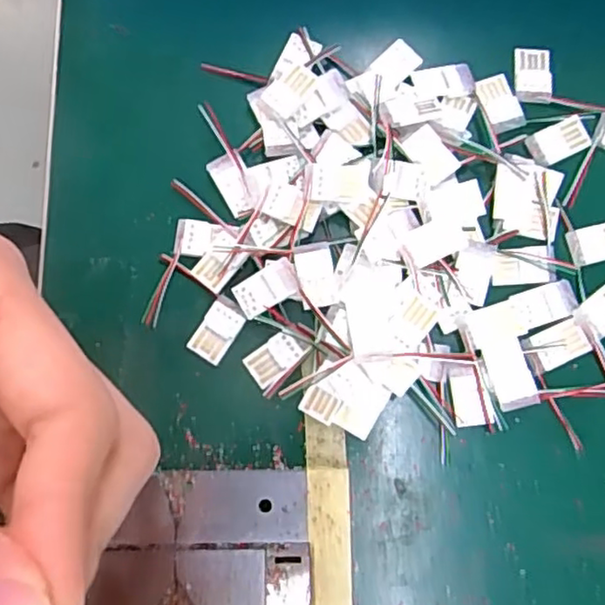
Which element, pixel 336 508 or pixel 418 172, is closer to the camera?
pixel 336 508

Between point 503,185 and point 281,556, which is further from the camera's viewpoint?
point 503,185

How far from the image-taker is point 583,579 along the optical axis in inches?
7.32

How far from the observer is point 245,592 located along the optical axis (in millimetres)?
179

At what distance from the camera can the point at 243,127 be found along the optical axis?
223 millimetres

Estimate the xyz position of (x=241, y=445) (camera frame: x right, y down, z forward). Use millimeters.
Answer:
(-19, 44, 195)

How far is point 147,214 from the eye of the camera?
21.1 cm

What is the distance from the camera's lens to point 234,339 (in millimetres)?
201

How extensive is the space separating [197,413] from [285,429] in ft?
0.091

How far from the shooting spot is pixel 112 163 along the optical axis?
21.9cm

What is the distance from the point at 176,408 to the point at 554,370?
0.117 m

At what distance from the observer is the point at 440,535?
0.190 meters

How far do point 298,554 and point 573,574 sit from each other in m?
0.080

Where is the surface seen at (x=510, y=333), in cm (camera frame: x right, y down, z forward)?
(6.4, 1.0, 19.7)

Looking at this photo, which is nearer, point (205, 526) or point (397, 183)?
point (205, 526)

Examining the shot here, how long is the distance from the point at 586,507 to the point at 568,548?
0.043 feet

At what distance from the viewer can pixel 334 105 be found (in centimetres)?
20.9

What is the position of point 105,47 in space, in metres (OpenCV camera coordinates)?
(-0.069, -0.089, 0.226)

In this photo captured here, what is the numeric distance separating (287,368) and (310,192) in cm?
5.5

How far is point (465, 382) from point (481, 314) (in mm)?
21

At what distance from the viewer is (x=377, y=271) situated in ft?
0.653
